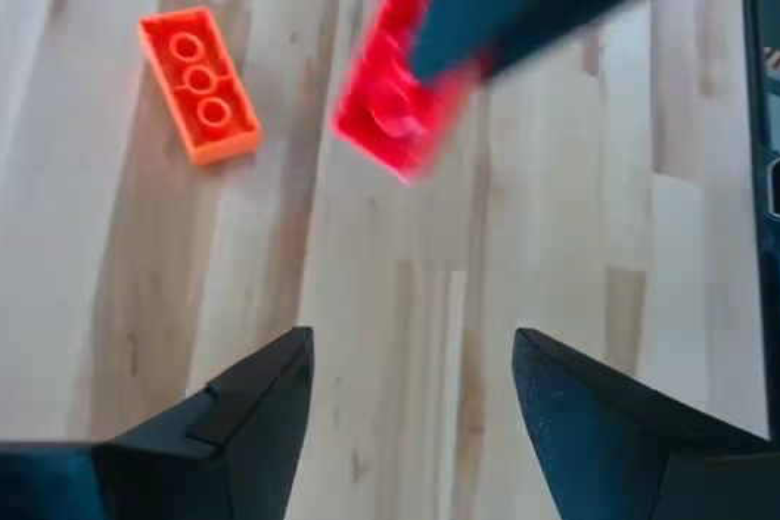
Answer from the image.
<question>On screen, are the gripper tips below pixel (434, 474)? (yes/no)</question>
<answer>no</answer>
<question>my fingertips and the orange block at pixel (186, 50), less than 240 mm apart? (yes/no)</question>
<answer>yes</answer>
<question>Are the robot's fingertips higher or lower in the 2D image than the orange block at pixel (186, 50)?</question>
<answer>lower</answer>
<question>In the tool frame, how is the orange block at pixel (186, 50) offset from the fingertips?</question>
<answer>98 mm to the left / 76 mm up / 141 mm forward</answer>
